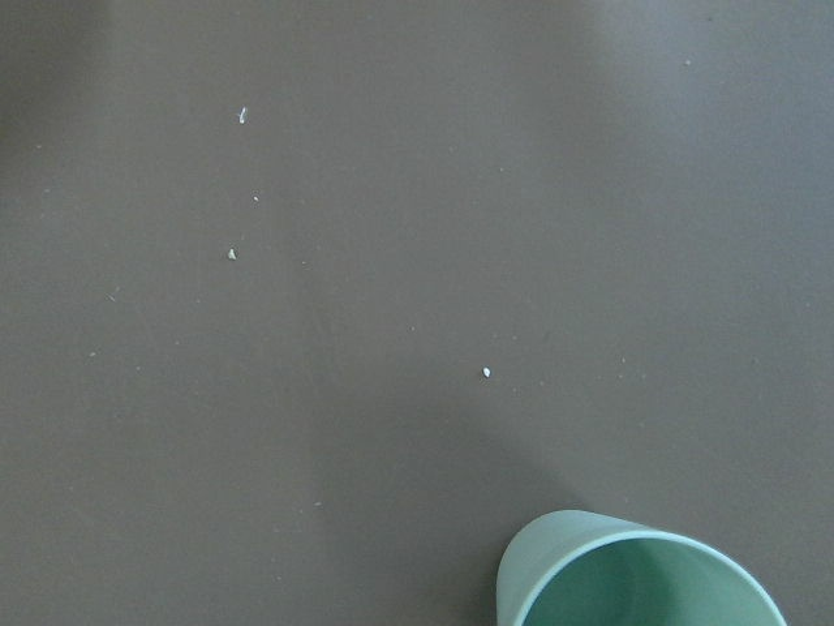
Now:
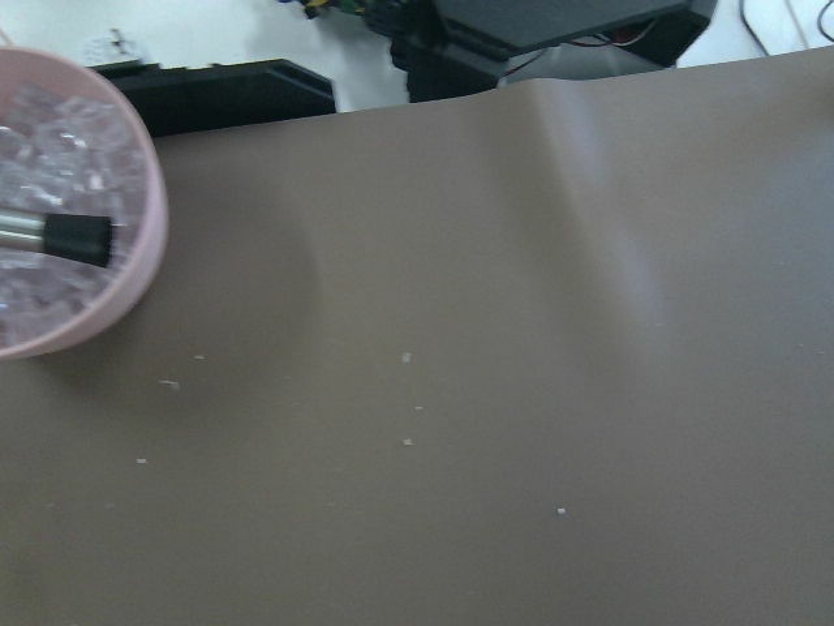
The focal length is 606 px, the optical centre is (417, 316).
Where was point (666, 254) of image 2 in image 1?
out of view
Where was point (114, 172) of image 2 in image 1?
out of view
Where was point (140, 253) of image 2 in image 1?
out of view
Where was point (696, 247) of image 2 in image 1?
out of view
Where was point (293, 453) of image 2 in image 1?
out of view
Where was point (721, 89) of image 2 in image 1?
out of view
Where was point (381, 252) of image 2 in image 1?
out of view
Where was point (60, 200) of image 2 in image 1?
out of view
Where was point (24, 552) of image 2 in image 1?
out of view
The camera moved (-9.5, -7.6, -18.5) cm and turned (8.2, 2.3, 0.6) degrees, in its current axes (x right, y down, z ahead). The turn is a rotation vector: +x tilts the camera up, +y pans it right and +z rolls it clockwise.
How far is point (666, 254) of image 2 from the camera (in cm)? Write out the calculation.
Same point in image 1: out of view, so can't triangulate
Depth by eye ~ 47.5 cm
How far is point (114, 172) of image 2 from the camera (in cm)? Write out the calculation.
Same point in image 1: out of view, so can't triangulate
Depth by eye ~ 40.2 cm
